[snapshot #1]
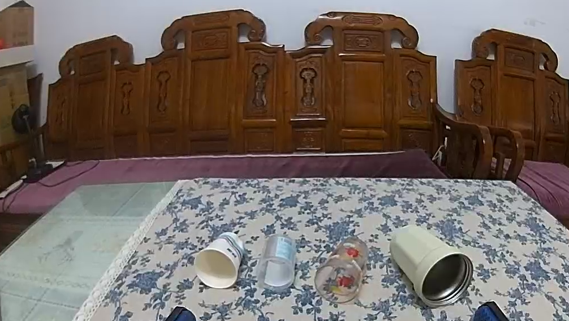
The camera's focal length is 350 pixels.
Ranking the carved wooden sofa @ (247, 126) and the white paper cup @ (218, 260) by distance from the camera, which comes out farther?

Of the carved wooden sofa @ (247, 126) and the white paper cup @ (218, 260), the more distant from the viewpoint is the carved wooden sofa.

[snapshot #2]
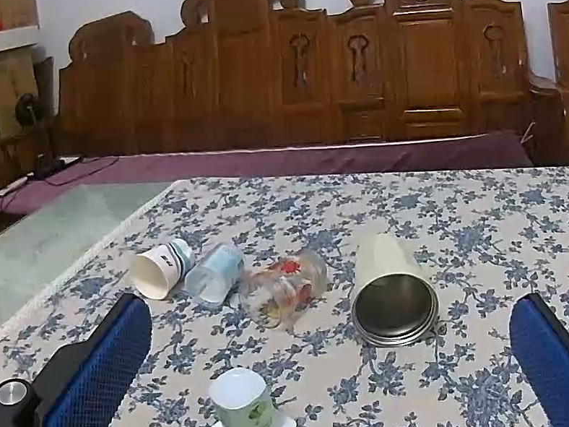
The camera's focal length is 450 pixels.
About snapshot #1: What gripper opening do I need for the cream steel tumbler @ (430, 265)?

In reality, the cream steel tumbler @ (430, 265) is 3.2in wide.

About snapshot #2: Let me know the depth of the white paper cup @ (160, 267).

In camera coordinates, the white paper cup @ (160, 267) has a depth of 22.3in.

